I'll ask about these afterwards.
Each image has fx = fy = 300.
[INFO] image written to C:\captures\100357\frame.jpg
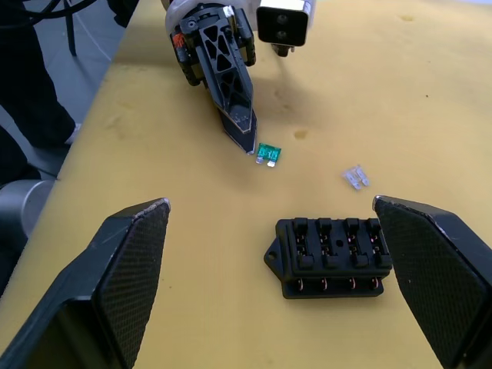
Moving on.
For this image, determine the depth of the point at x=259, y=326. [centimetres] 17.6 cm
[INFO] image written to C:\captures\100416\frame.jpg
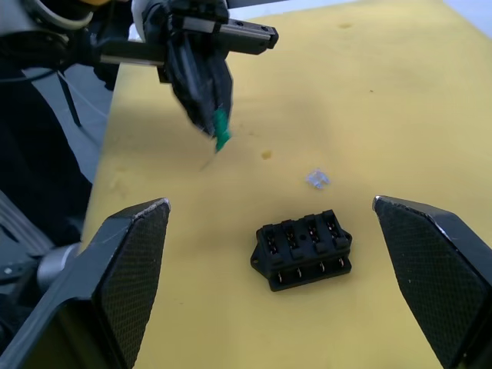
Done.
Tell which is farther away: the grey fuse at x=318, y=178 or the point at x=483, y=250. The grey fuse at x=318, y=178
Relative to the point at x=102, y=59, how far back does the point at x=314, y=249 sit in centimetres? 3.1 cm
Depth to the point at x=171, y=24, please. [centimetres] 18.8 cm
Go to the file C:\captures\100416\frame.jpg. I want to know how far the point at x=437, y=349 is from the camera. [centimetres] 7.2 cm
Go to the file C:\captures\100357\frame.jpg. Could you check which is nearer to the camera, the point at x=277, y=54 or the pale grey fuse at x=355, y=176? The pale grey fuse at x=355, y=176
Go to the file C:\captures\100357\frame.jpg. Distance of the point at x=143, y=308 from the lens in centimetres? 7.8 cm
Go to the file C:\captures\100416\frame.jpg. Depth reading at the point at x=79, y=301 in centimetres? 5.5 cm
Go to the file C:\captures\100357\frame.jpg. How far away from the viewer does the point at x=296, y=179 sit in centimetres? 24.0 cm
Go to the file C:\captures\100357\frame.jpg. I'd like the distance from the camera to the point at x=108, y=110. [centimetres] 25.9 cm
